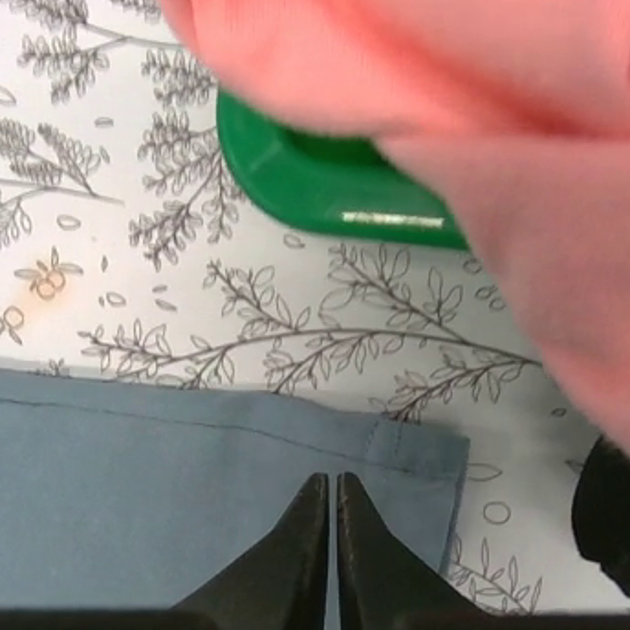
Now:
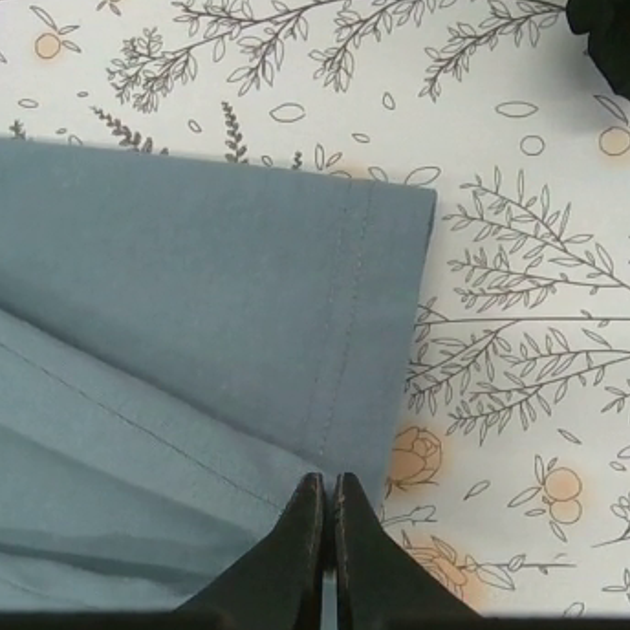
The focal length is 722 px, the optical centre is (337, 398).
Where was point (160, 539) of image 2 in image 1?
out of view
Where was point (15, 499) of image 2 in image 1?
out of view
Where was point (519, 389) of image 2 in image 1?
out of view
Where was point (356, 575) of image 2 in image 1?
on the gripper
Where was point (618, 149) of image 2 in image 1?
hidden
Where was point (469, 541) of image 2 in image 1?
out of view
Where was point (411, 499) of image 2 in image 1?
out of view
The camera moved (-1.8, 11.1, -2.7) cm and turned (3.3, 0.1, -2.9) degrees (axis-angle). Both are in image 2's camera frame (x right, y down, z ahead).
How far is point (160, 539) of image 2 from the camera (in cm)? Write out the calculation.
Match in image 1: out of view, so can't triangulate
Depth ≈ 22.9 cm
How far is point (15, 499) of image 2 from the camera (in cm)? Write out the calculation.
Match in image 1: out of view, so can't triangulate
Depth ≈ 23.7 cm
